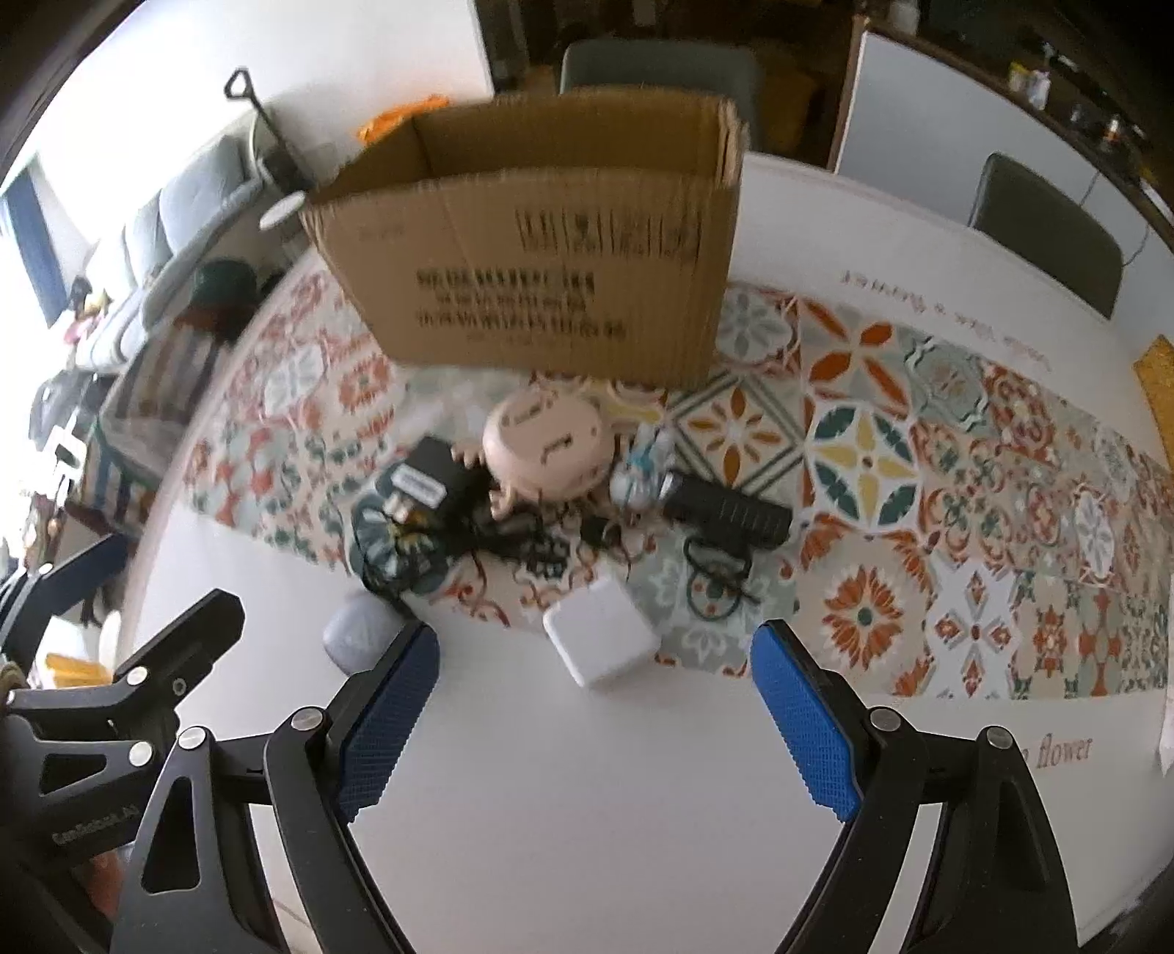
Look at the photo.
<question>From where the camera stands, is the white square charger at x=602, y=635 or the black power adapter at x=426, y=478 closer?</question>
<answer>the white square charger</answer>
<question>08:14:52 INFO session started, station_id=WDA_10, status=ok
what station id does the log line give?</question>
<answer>WDA_10</answer>
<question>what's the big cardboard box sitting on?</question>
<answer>the table with the patterned cover</answer>
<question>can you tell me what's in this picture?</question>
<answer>a gripper with blue pads reaches over a table with a tile-patterned cover, where an open cardboard box sits behind a pink round gadget, a white square block, a grey rounded thing and some black items with cables.</answer>
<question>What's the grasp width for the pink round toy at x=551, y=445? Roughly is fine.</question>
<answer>7 centimeters</answer>
